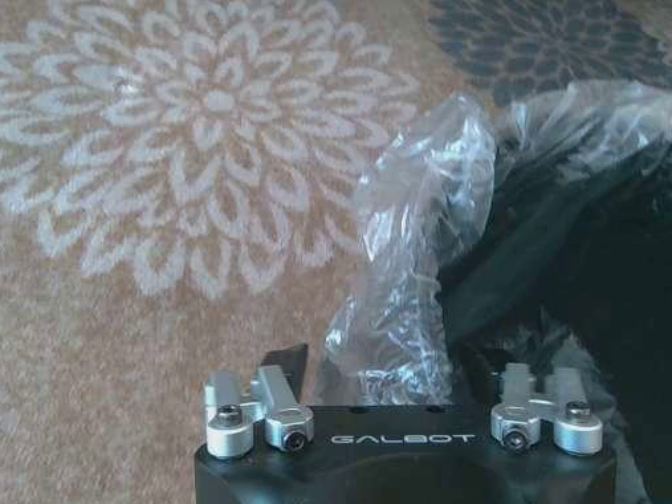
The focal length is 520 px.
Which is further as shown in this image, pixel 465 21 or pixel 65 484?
pixel 465 21

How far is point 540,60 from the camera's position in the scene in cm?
69.0

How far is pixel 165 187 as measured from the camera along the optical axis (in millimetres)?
485

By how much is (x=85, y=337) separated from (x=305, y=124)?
29.6cm

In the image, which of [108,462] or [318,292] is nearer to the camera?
[108,462]

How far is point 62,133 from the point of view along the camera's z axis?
49.5 cm

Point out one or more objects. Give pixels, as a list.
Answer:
- clear bag (416,235)

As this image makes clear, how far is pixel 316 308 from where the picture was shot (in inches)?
17.75

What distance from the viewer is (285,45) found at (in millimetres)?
612

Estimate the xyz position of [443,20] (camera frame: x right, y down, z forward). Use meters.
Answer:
(0.145, -0.313, 0.695)

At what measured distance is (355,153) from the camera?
54.8 centimetres

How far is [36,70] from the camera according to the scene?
0.53 m

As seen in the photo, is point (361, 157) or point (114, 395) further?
point (361, 157)

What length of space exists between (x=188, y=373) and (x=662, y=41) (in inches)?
32.45

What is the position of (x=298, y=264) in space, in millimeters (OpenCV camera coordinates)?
(-33, 11, 469)

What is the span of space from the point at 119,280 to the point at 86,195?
9.1cm

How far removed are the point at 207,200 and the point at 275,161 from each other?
0.08 metres

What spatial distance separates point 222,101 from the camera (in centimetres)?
55.1
